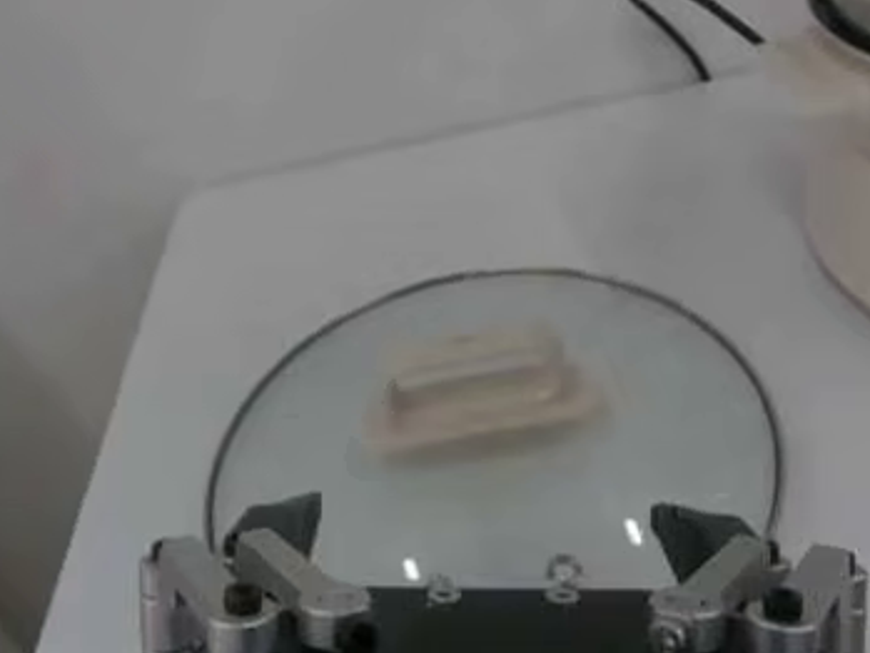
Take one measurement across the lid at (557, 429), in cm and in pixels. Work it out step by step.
Actual size ≈ 28.3 cm
Endpoints: (230, 429), (774, 429)
Size in the image = 774 - 230 = 544 px
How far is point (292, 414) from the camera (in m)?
0.452
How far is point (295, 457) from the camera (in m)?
0.427
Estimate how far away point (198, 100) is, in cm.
65.0
